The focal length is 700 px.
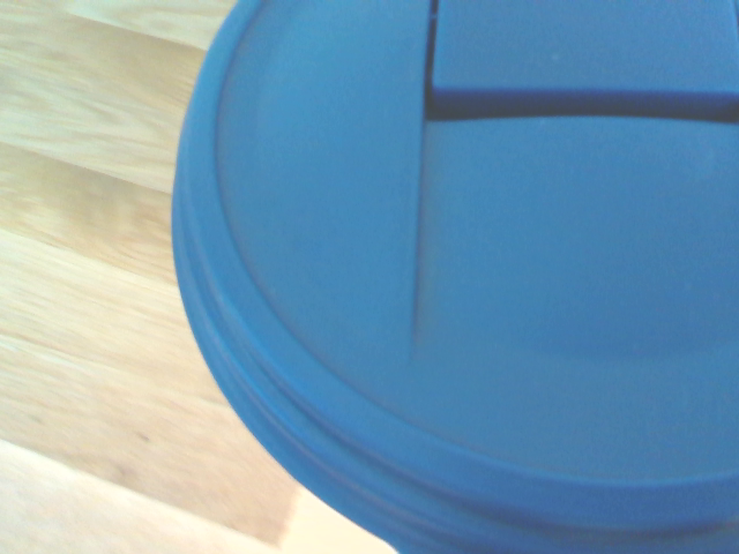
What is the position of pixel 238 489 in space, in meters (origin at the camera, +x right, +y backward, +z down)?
(-0.062, -0.331, 0.103)

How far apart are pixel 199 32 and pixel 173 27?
0.055 feet

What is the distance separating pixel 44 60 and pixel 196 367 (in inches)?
8.82

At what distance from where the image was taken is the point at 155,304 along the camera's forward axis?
371 mm

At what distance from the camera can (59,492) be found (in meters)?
0.331

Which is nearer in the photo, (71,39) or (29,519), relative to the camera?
(29,519)

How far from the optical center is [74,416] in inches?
13.61

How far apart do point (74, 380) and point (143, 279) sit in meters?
0.061

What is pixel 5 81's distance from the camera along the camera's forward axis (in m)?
0.426

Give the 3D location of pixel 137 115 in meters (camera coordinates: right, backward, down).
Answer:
(-0.138, -0.419, -0.092)

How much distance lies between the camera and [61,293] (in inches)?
14.65

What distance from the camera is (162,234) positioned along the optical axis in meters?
0.386

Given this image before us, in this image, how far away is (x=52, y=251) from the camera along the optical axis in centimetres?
38.2

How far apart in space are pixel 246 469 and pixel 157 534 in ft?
0.157

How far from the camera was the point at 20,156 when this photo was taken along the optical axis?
0.405m

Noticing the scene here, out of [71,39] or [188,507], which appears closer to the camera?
[188,507]

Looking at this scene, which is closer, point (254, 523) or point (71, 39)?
point (254, 523)

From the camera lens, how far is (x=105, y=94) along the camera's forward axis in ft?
1.391

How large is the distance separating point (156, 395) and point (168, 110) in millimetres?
173

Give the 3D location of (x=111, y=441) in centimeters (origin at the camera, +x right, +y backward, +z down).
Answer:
(-12.5, -34.0, 8.3)

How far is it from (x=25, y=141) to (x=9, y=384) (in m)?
0.145
